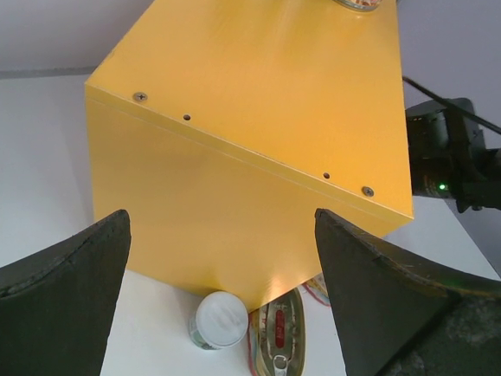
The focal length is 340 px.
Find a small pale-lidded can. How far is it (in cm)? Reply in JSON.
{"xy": [219, 323], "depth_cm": 42.7}
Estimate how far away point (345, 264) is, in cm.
11.2
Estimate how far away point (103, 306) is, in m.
0.116
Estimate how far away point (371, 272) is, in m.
0.092
